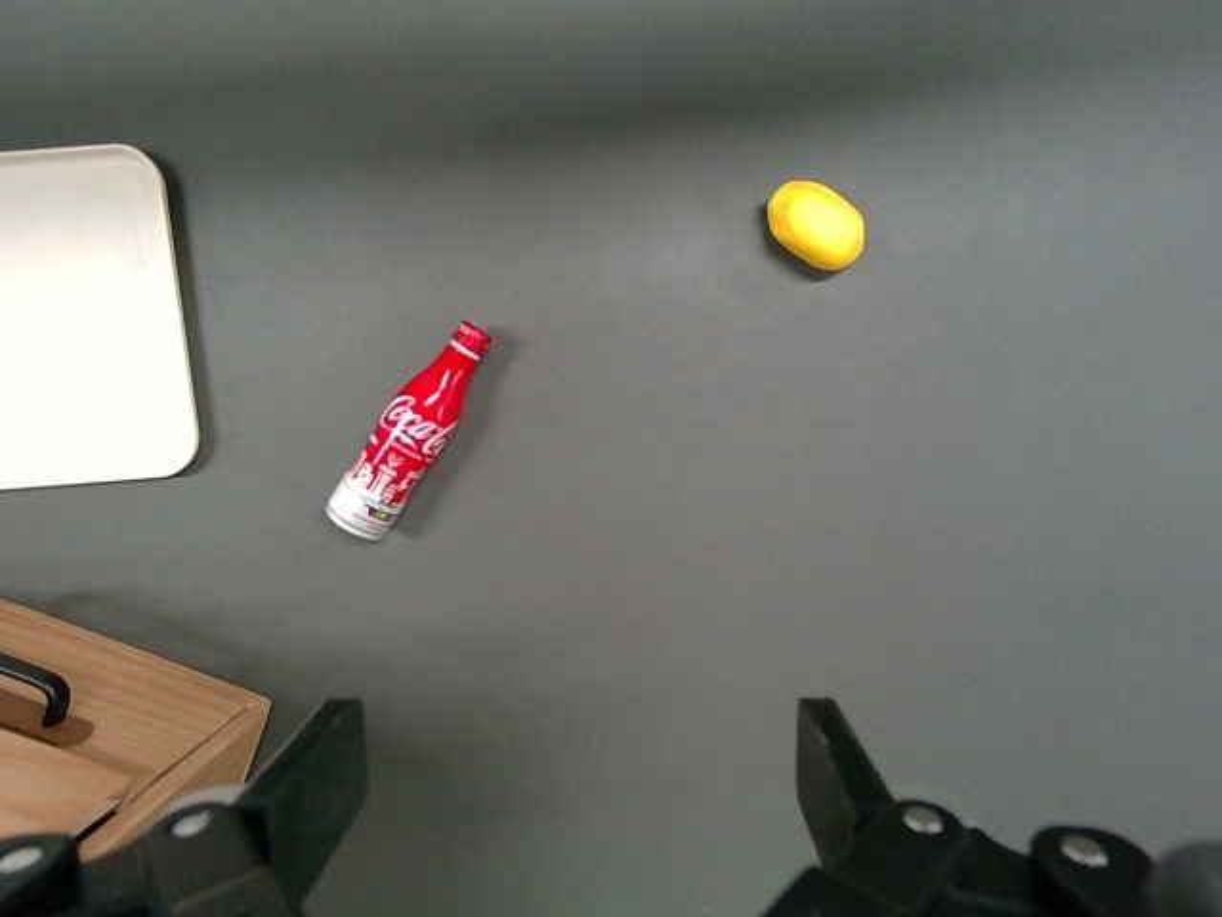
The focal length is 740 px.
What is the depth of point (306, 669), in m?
0.647
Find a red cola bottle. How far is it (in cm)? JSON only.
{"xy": [407, 432], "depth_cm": 58.7}
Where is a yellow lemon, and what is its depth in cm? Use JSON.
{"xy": [818, 222], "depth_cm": 58.1}
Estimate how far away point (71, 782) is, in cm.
46.2
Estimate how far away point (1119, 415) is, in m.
0.638
